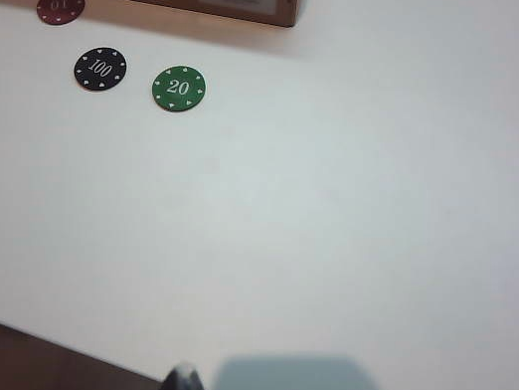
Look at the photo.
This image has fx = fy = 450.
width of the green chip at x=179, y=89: 4 centimetres
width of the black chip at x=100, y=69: 4 centimetres
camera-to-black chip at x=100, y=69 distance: 34 centimetres
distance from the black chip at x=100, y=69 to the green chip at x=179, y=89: 6 centimetres
